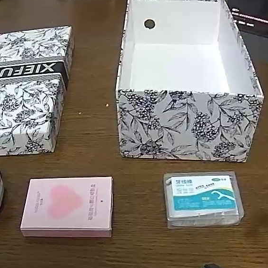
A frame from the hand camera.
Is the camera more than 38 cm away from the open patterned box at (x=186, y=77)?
yes
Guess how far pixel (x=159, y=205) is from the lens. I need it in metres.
approx. 0.376 m
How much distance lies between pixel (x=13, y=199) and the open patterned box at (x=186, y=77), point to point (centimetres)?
approx. 31.2 cm
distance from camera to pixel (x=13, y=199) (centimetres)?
approx. 38.4 cm
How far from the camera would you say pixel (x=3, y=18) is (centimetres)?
approx. 75.2 cm
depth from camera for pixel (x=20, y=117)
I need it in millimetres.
approx. 431 mm
